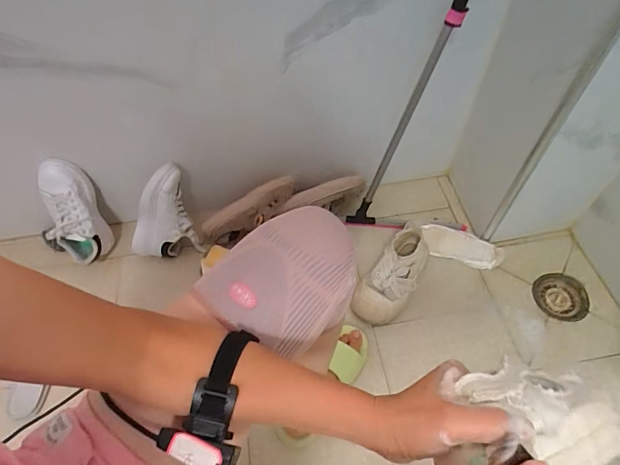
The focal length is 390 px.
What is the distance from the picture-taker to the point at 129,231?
1.039 m

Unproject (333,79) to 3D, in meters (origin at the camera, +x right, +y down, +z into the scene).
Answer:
(0.056, -0.362, 0.913)

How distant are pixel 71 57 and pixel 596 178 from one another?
1.075 meters

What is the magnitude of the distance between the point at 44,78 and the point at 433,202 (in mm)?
913

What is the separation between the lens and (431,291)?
0.913 metres

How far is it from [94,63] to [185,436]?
0.651 metres

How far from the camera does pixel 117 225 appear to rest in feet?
3.342

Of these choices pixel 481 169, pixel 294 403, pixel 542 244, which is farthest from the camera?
pixel 481 169

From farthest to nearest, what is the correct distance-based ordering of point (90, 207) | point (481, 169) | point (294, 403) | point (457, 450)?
point (481, 169), point (90, 207), point (294, 403), point (457, 450)

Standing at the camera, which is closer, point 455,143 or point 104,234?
point 104,234

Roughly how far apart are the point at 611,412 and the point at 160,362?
0.385m

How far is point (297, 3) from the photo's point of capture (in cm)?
60.9

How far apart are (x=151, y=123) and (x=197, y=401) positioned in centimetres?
69.2

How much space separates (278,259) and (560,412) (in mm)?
277

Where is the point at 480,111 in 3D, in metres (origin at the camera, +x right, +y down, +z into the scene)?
(0.430, -0.305, 0.973)

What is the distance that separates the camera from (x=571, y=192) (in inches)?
34.27

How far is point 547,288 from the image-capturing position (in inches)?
36.73

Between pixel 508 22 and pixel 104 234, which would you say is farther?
pixel 104 234

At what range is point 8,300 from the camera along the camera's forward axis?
251 mm

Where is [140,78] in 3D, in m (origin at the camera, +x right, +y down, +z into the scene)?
(-0.316, -0.287, 0.717)

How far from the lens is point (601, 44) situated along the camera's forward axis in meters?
0.587

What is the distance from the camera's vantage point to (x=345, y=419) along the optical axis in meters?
0.314
